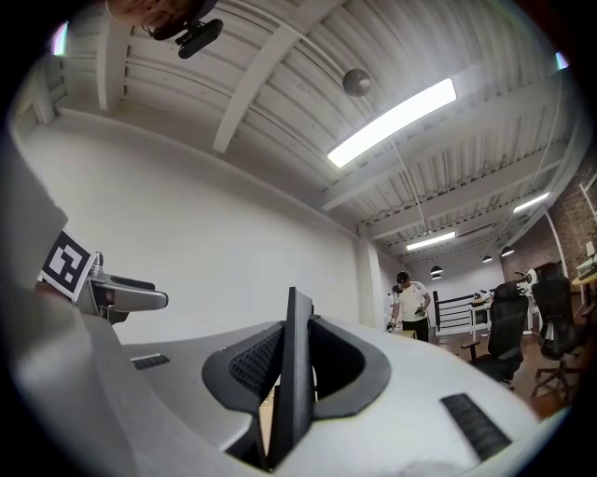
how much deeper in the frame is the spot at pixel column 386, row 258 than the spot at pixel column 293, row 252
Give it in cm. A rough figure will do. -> roughly 250 centimeters
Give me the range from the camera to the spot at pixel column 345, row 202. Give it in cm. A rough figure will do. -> roughly 258 centimeters
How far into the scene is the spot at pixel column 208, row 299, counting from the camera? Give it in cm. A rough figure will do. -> roughly 100 centimeters
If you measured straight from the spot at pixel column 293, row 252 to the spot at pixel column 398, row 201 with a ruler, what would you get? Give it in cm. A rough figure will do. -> roughly 235 centimeters
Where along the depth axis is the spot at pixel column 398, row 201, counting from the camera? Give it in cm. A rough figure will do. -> roughly 243 centimeters
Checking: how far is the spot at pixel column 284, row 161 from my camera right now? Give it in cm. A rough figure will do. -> roughly 180 centimeters
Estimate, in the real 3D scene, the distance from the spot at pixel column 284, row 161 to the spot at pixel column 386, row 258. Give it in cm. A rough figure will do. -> roughly 432 centimeters
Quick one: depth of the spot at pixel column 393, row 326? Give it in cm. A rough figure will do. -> roughly 169 centimeters
